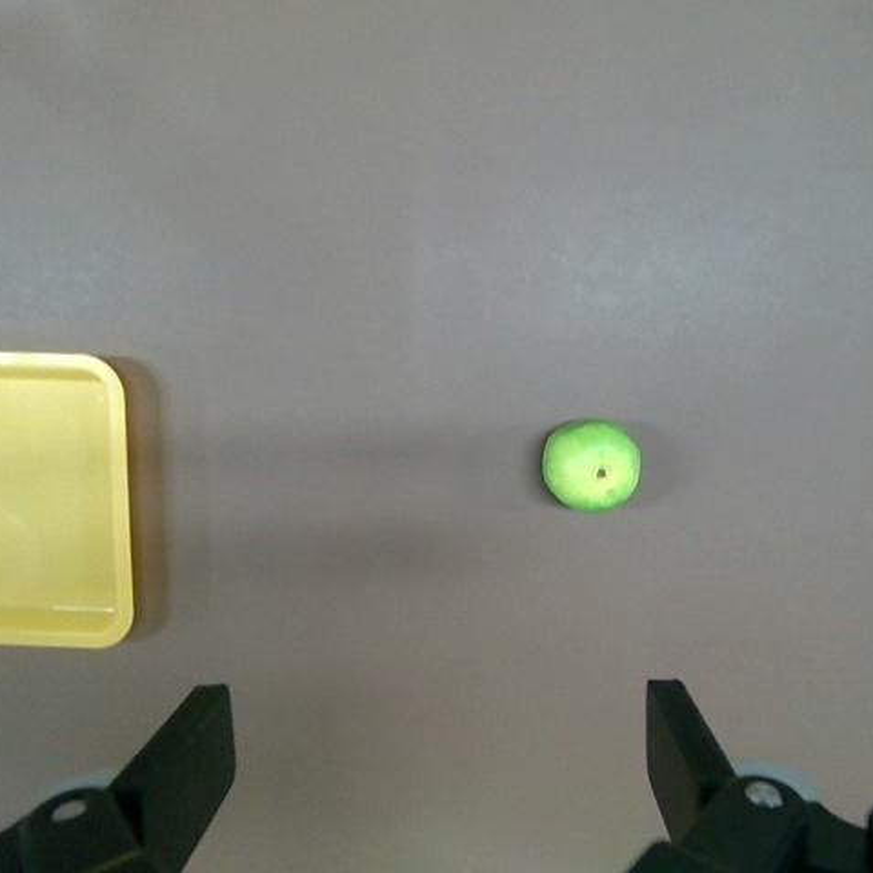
1. Which of the tray and the apple is at the greater distance from the camera?
The tray.
2. how wide is the apple, more than 14 cm? Write 1 for yes and 0 for no.
0
